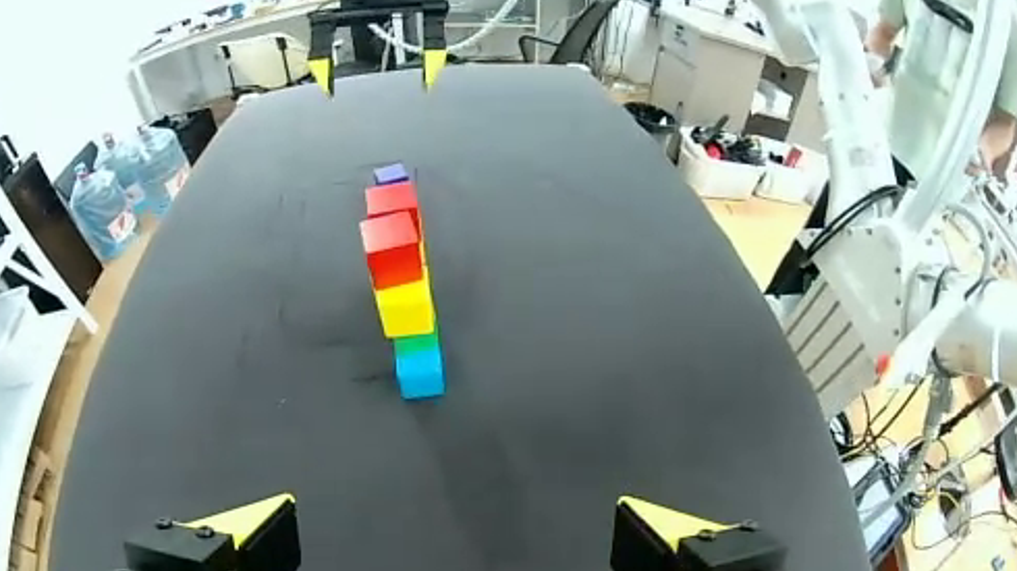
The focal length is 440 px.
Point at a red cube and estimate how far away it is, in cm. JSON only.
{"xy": [389, 239], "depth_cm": 23.4}
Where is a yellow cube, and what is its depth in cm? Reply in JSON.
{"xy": [403, 304], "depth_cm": 24.8}
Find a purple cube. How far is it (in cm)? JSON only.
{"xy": [395, 173], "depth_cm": 43.2}
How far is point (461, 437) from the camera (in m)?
0.294
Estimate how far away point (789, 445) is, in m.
0.270
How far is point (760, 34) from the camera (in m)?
1.631
